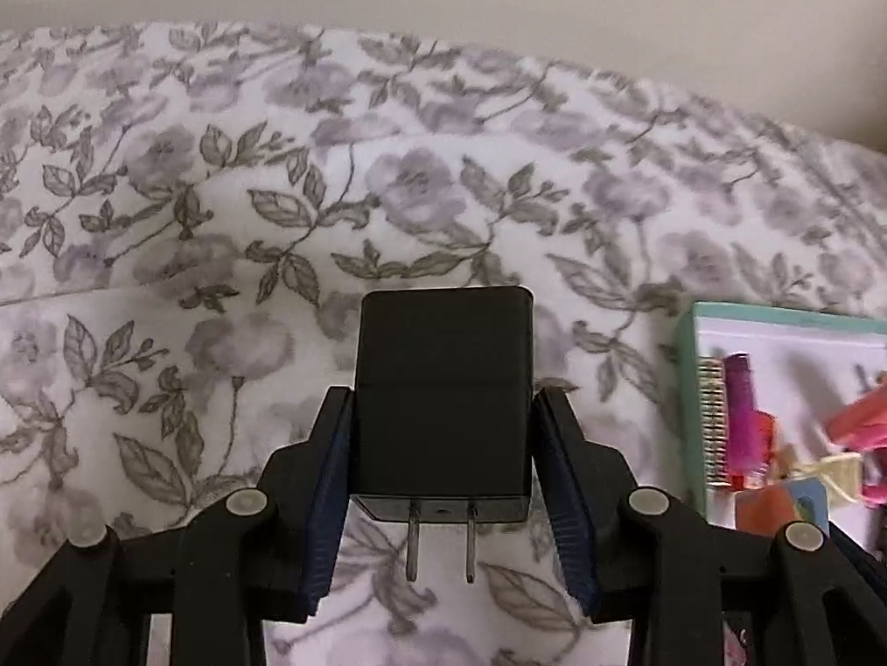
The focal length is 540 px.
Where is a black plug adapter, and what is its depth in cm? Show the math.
Pixel: (444, 380)
Opposite edges: (355, 430), (527, 435)
Span in the image = √((527 - 355)² + (435 - 430)²) = 172 px
Real span ≈ 3.5 cm
Distance = focal length · real span / span in the image = 540 · 3.5 / 172 = 11.0 cm
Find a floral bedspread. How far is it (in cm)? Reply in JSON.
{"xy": [90, 281], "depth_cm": 31.7}
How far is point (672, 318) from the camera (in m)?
0.331
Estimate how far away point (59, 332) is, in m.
0.289
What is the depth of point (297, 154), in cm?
37.6
